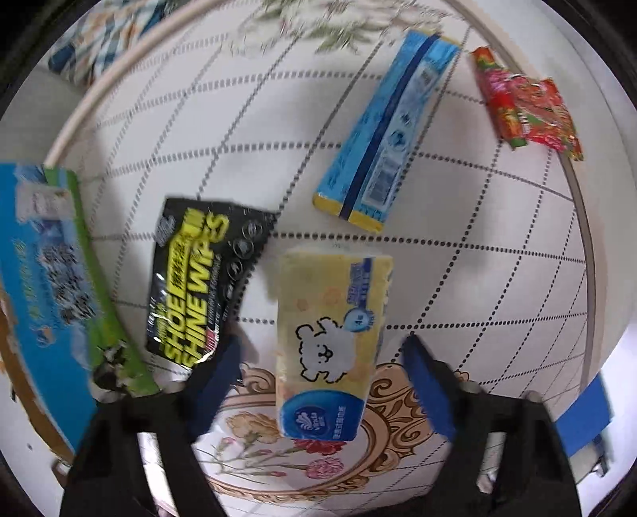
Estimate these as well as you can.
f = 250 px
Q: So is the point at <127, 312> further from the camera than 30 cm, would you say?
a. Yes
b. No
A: b
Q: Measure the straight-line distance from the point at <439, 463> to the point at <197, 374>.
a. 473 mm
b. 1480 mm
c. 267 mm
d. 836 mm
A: c
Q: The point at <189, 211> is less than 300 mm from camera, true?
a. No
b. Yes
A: b
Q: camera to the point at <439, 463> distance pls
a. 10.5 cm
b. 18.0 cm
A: b
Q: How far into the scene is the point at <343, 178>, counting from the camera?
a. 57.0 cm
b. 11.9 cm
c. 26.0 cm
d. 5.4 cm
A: b
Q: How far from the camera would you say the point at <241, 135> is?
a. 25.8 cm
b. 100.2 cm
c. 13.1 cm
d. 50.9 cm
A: c
